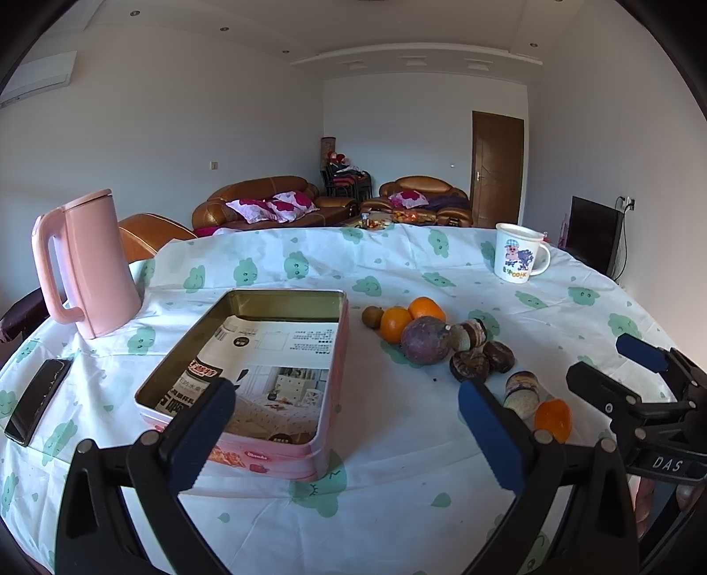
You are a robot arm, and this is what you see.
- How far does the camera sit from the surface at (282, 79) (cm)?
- 292.7 cm
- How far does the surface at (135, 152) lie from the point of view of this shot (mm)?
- 1577 mm
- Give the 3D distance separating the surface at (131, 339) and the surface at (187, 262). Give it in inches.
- 8.0 in
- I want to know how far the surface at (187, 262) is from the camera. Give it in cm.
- 44.1 cm
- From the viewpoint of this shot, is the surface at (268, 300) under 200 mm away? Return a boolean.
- False
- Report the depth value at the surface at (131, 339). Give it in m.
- 0.280 m
